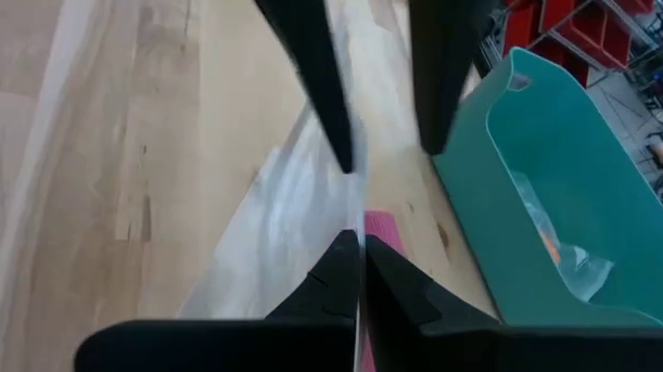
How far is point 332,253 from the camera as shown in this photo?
88 mm

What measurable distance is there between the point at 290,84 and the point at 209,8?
93 mm

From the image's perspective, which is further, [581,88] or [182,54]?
[581,88]

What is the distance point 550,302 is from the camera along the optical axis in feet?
0.914

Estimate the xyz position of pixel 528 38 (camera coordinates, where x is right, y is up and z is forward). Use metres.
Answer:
(1.484, 1.109, 2.637)

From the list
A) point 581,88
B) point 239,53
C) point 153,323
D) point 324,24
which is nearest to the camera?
point 153,323

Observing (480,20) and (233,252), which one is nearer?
(480,20)

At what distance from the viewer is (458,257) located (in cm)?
33.2

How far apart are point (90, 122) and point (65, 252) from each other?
78mm

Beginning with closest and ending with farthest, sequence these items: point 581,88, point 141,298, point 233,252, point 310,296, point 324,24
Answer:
point 310,296 → point 324,24 → point 141,298 → point 233,252 → point 581,88

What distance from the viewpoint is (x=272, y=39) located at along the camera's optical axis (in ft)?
1.071

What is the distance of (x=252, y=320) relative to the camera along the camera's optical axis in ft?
0.118

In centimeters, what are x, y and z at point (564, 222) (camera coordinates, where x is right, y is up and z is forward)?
(27.5, -4.4, 41.4)

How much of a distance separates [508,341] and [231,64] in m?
0.290

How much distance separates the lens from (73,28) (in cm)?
22.1

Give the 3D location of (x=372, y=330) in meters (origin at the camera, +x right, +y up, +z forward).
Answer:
(0.010, -0.036, 0.087)

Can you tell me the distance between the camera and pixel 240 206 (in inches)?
9.06

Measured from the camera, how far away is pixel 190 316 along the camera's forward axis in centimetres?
18.4

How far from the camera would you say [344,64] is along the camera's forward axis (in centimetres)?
37.3

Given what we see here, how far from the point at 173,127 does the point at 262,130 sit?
0.065 metres
